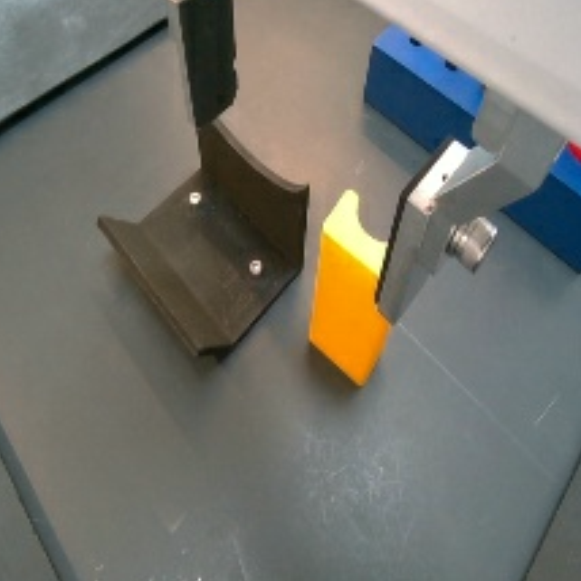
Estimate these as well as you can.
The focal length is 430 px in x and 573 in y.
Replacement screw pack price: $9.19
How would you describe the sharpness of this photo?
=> Slightly soft, low resolution
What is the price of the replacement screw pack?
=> $9.19
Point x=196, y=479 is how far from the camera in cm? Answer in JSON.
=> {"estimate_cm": 27.6}
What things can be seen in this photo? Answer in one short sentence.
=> There is a black holder with two screws, a yellow-orange block with a curved notch, blue blocks and two gripper fingers on a grey surface.
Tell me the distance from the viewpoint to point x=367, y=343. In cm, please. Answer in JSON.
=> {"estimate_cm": 26.8}
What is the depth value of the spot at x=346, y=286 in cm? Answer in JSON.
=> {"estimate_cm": 25.0}
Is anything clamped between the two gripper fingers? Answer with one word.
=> No
